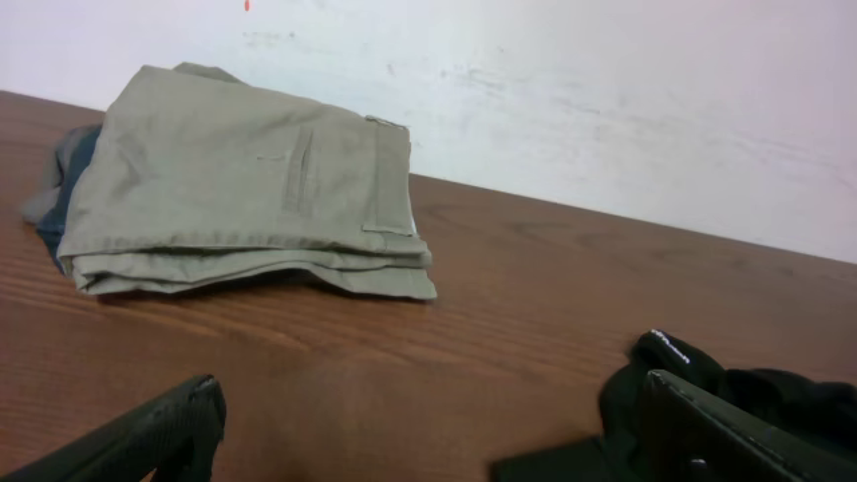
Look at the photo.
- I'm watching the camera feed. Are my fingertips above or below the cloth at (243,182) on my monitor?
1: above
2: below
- 2
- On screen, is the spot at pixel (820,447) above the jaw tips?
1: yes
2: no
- 2
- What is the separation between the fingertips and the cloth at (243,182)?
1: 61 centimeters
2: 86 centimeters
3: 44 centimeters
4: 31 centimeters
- 4
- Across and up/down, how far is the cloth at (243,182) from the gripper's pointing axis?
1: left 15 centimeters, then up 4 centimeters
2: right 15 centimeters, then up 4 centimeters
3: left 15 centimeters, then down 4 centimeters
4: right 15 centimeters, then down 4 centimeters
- 3
